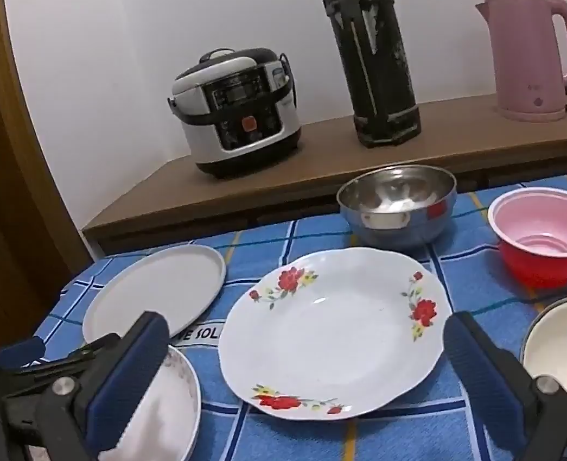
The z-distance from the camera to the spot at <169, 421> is 21.6 centimeters.
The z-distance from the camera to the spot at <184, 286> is 38.5 centimeters.
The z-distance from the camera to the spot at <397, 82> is 45.1 centimeters.
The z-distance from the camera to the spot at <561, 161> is 35.2 centimeters.
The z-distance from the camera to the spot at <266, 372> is 23.1 centimeters.
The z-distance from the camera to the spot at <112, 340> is 19.3 centimeters.
